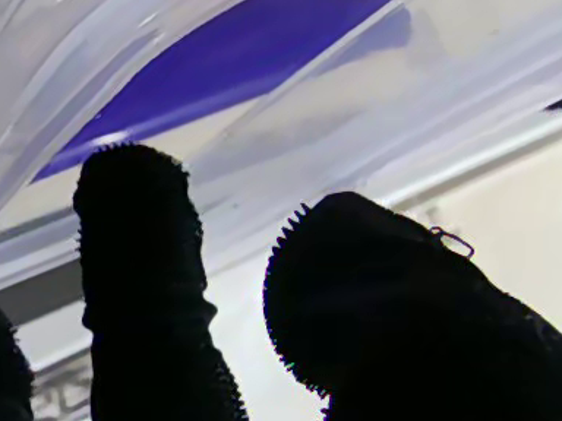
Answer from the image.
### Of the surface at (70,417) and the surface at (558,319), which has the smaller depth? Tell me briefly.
I'd say the surface at (70,417).

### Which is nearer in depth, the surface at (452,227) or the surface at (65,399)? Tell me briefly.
The surface at (65,399) sits closer.

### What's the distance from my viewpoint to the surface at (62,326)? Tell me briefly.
Roughly 51.9 cm.

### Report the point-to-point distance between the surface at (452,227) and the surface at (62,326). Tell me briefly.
Roughly 42.1 cm in a straight line.

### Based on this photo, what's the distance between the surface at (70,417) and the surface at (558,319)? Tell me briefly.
52.8 cm

